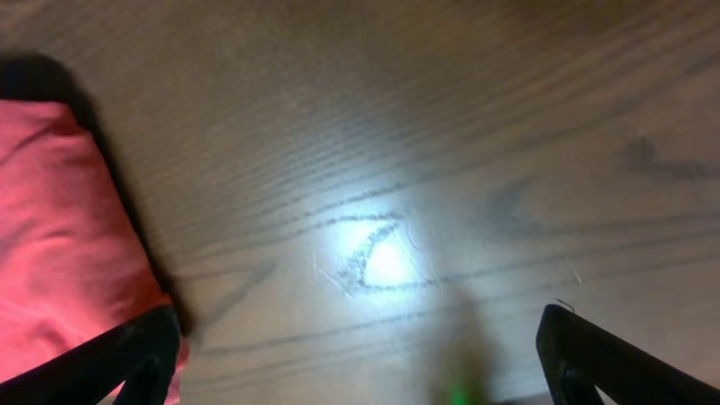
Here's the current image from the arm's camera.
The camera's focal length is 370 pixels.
### which way to nudge the arm for the red fabric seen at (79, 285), left or right
Tell me briefly.
Easy: left.

### How far in the gripper's pointing direction does the red fabric lie beyond the fingertips? Tell me briefly.
Still 10.0 cm.

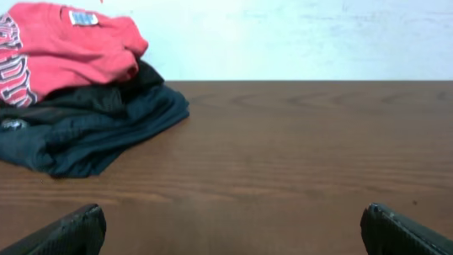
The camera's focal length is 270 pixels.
### which way to nudge the arm for the red fabric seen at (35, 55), left or right
Tell me briefly.
Easy: left.

### How far in the gripper's pointing direction does the red fabric lie beyond the fingertips? Tell me briefly.
Still 27.9 cm.

